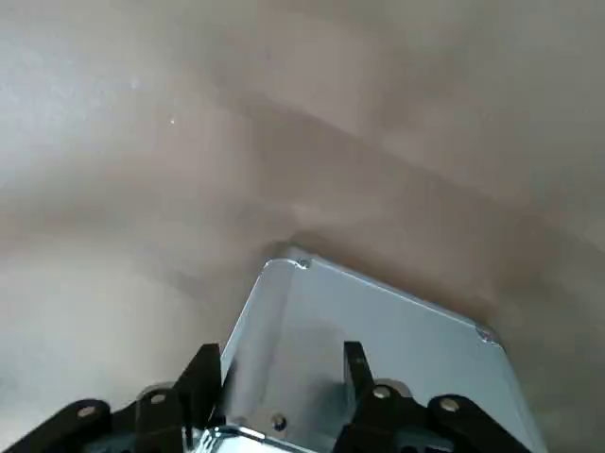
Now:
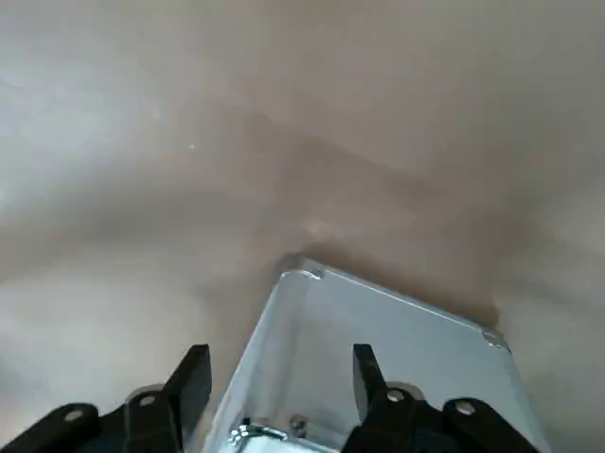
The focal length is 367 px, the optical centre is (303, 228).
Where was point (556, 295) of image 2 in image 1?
[552, 290]
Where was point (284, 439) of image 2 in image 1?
[261, 440]
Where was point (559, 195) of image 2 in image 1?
[559, 184]
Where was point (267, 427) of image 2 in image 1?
[242, 427]
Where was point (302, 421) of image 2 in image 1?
[283, 421]
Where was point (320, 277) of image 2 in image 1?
[307, 267]
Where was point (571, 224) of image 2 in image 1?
[571, 215]
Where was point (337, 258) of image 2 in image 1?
[325, 248]
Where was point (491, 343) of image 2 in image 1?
[484, 340]
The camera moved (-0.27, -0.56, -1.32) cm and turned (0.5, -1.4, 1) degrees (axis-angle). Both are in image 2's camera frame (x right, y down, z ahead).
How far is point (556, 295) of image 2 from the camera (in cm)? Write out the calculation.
Same point in image 1: (552, 290)
Lens distortion: small
Corrected for the turn = (552, 290) rotated by (-0.5, 1.4, -1) degrees = (567, 290)
Shift in x = 567 - 556 = 11 px
Pixels from centre = 567 - 303 = 264 px
Depth = (focal length * move right - pixels from centre * move ahead) / shift = (367 * (-0.27) - 264 * (-1.32)) / 11 = (-99.09 - (-348.48)) / 11 = 249.39 / 11 = 22.7 cm
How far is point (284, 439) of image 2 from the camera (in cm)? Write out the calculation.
Same point in image 1: (261, 440)
Lens distortion: small
Corrected for the turn = (261, 440) rotated by (-0.5, 1.4, -1) degrees = (274, 444)
Shift in x = 274 - 284 = -10 px
Pixels from centre = 274 - 303 = -29 px
Depth = (focal length * move right - pixels from centre * move ahead) / shift = (367 * (-0.27) - (-29) * (-1.32)) / (-10) = (-99.09 - 38.28) / (-10) = -137.37 / (-10) = 13.7 cm
